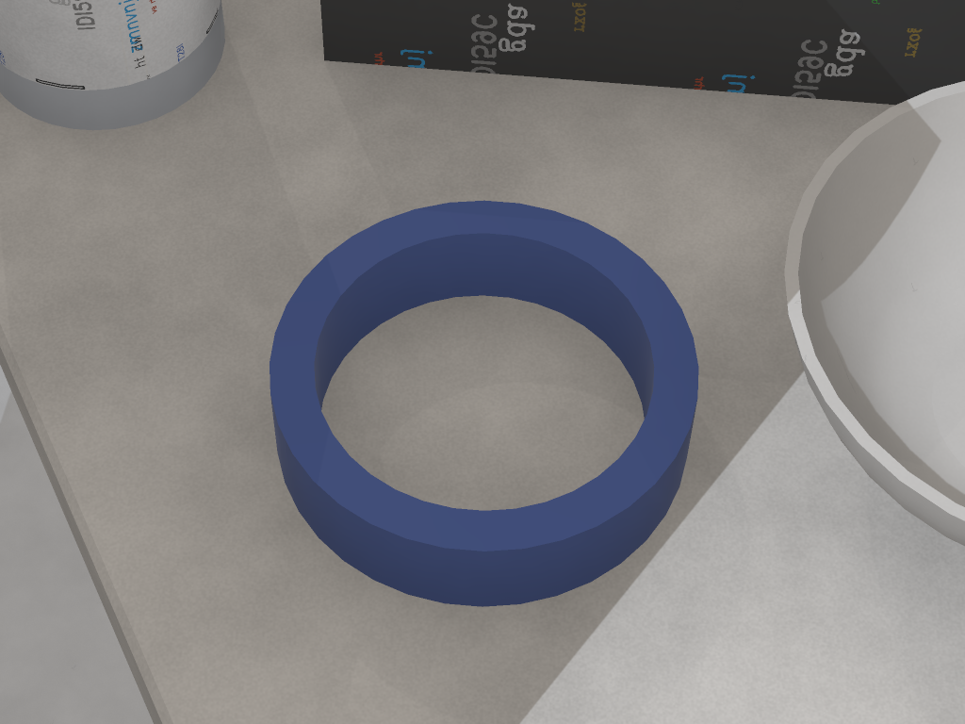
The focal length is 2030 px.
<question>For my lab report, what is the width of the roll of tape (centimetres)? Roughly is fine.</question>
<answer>9</answer>
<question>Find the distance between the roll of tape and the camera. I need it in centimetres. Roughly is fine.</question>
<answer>49</answer>
